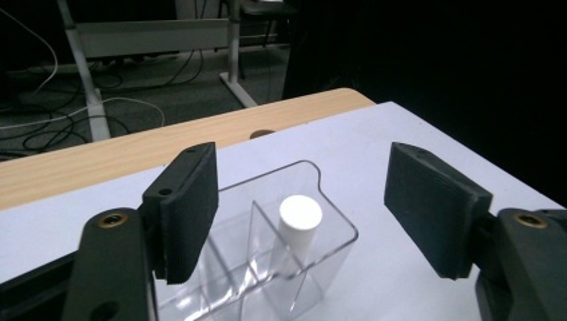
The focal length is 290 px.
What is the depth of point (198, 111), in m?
1.510
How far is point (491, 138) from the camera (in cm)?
87.8
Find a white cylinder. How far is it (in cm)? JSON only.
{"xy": [300, 217], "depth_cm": 18.4}
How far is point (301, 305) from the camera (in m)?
0.200
